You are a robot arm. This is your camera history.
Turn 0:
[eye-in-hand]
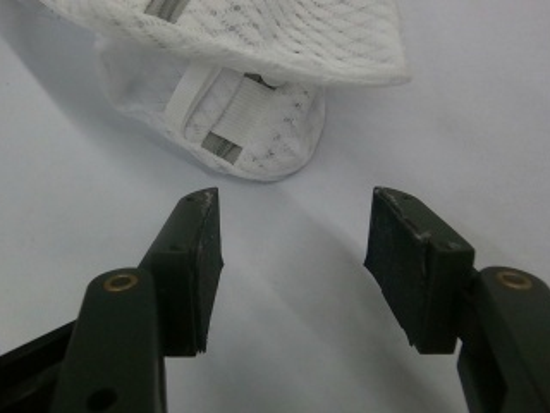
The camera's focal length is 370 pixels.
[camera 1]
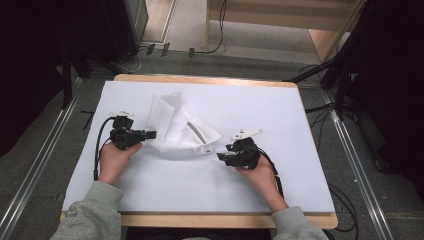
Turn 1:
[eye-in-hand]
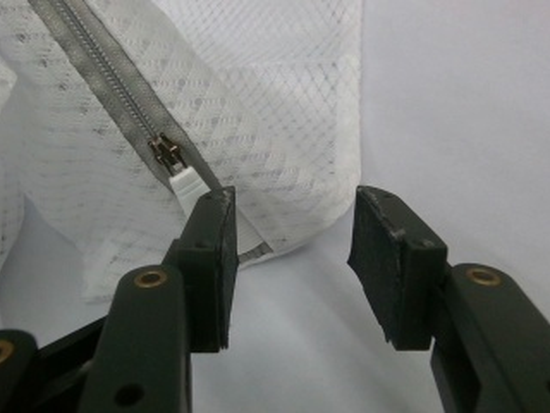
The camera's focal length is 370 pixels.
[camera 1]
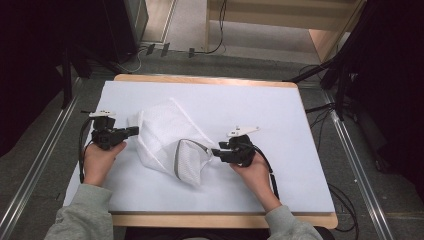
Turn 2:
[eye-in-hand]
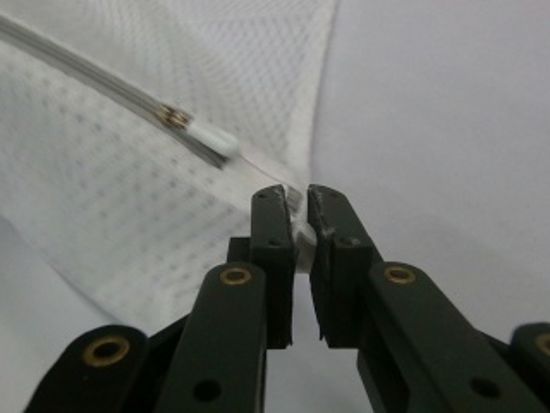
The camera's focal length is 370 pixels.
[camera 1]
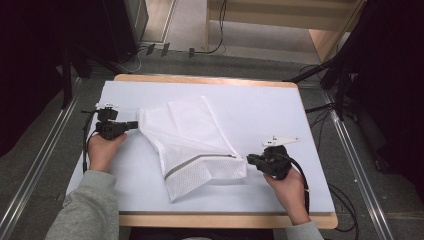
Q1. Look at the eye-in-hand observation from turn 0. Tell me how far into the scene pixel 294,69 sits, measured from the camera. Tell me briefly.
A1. Approximately 11.7 centimeters.

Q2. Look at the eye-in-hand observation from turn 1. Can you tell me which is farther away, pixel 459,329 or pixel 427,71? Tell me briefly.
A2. That's pixel 427,71.

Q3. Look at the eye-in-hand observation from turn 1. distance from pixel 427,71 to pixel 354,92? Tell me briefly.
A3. Just about 3.7 centimeters.

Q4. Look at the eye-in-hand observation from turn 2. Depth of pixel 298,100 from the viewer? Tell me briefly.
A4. It's 19.0 centimeters away.

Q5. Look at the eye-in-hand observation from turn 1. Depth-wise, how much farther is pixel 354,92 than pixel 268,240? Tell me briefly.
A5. Roughly 3.5 centimeters.

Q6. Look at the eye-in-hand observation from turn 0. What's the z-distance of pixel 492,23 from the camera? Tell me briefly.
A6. Its depth is about 16.2 centimeters.

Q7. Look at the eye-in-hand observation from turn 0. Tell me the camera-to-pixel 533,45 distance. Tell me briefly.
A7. Maybe 15.3 centimeters.

